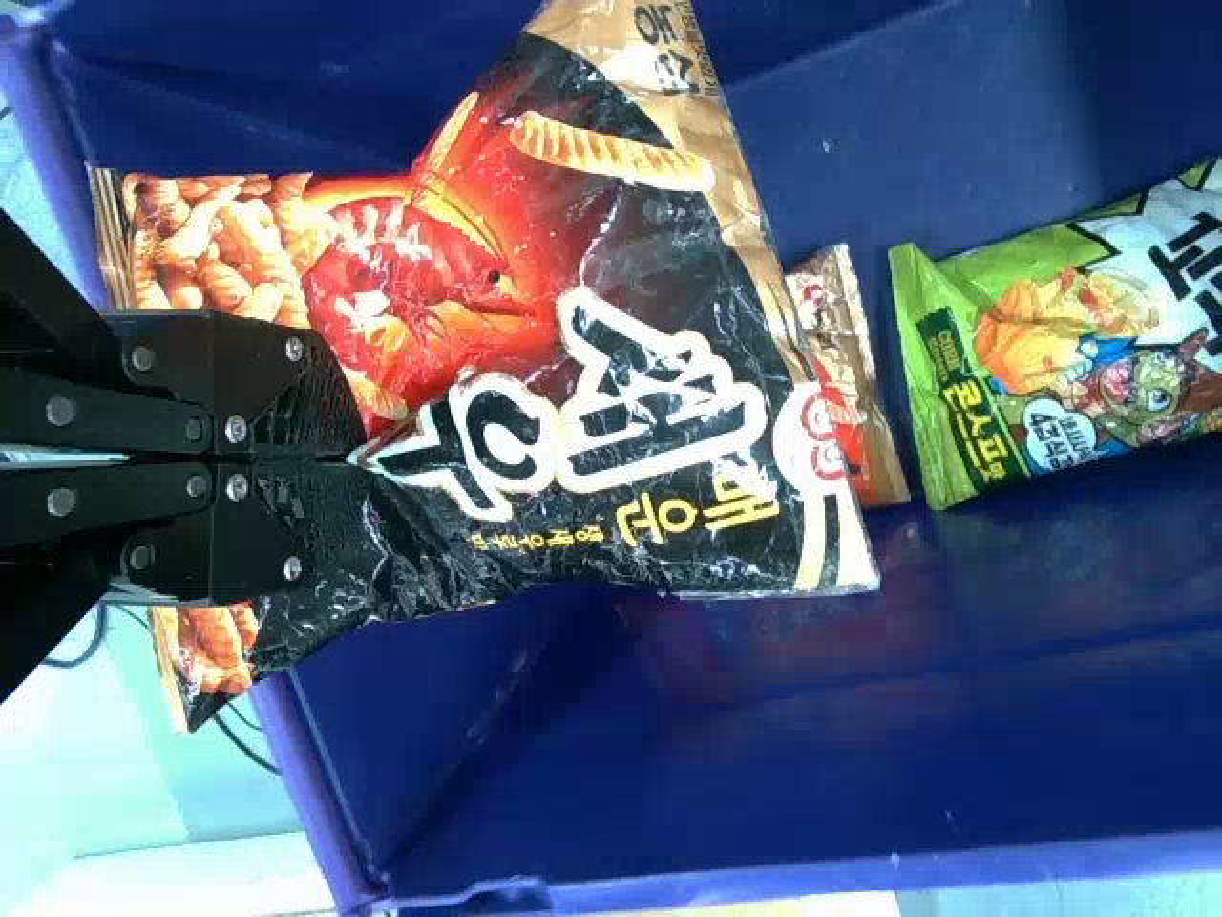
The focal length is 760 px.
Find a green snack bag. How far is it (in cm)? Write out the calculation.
Position in the image: (1062, 344)
Endpoints: (1045, 228), (1107, 455)
Size in the image = √((1107 − 1045)² + (455 − 228)²) = 235 px
Real size ≈ 7.4 cm
Depth = focal length × real size / size in the image = 760 × 7.4 / 235 = 23.9 cm
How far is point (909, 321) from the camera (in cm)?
25.3
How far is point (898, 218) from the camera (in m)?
0.25
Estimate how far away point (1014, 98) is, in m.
0.24
